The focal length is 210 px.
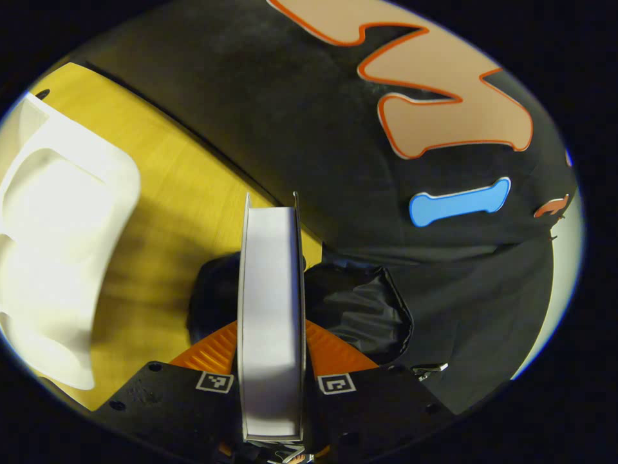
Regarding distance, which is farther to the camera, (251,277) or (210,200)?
(210,200)

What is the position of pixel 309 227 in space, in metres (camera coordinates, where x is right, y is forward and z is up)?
(0.001, 0.581, 0.015)

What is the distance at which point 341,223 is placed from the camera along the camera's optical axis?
0.547m

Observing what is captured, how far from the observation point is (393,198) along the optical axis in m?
0.418

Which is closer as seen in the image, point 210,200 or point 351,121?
point 351,121

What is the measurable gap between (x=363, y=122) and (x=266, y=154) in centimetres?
16.9

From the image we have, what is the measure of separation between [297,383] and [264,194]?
455mm

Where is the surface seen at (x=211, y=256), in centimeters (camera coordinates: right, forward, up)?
(-17.3, 33.6, -5.1)

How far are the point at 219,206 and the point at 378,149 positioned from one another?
1.011 feet

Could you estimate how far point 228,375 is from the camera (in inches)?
2.36

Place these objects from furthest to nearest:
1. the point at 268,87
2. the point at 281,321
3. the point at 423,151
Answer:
the point at 423,151 > the point at 268,87 > the point at 281,321

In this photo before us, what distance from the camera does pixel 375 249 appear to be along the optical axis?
673 mm

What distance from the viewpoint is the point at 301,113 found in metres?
0.236

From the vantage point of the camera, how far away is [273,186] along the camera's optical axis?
409 mm

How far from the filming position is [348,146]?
0.965 ft

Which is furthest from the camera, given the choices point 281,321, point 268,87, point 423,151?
point 423,151

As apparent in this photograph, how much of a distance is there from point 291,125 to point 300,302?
26.2 centimetres

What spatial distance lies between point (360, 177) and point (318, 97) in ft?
0.630

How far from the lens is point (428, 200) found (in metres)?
0.403

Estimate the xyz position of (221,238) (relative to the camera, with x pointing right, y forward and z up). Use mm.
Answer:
(-164, 363, -13)

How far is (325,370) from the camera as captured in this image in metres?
0.075

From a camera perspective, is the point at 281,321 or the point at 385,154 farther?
the point at 385,154

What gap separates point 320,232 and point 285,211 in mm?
475
